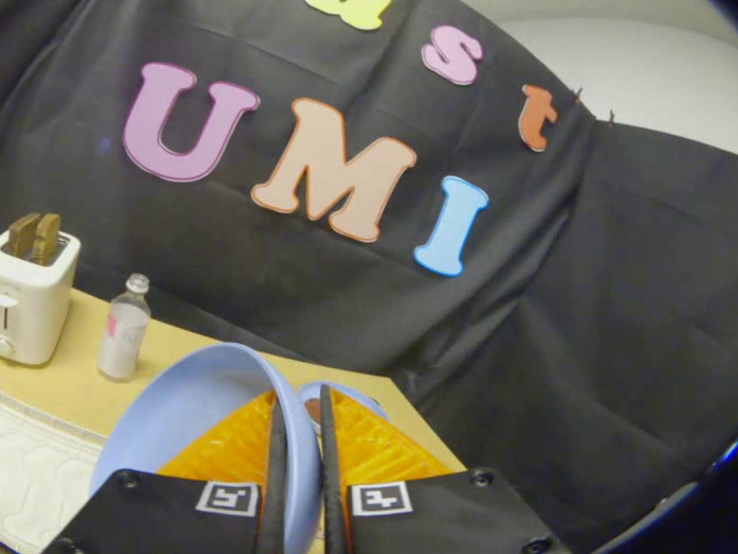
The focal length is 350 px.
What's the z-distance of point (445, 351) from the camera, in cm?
110.0

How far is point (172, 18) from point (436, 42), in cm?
79.3

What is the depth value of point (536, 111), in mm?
1049

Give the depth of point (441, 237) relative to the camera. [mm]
989

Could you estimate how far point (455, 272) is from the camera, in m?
1.036

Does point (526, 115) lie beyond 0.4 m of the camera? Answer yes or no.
yes

